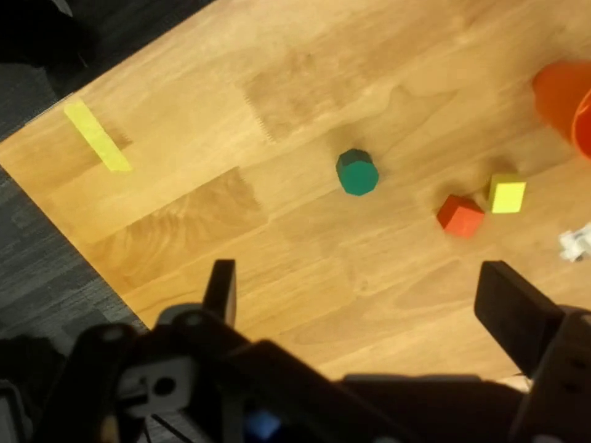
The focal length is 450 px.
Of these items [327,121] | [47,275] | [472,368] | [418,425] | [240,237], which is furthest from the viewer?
[47,275]

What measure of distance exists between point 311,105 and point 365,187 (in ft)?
0.327

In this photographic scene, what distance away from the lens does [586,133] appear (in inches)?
15.86

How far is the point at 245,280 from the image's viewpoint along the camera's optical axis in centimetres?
56.3

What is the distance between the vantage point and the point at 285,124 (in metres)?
0.471

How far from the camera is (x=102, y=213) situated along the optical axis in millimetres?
516

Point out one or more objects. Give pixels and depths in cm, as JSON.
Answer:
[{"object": "green block", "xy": [358, 177], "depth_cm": 45.6}]

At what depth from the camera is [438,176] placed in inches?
19.73

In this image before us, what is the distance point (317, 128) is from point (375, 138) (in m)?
0.061

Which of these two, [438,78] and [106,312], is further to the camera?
[106,312]

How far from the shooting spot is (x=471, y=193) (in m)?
0.511

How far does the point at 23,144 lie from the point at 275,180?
27.7 centimetres

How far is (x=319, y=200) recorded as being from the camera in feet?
1.681

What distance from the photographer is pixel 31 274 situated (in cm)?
147.2

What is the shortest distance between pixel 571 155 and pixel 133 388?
0.520 m

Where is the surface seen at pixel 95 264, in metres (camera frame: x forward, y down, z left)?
(0.550, 0.054, 0.250)

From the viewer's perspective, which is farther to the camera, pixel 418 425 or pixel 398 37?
pixel 398 37

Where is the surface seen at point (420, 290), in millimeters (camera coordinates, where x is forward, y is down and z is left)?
(572, 87, -155)
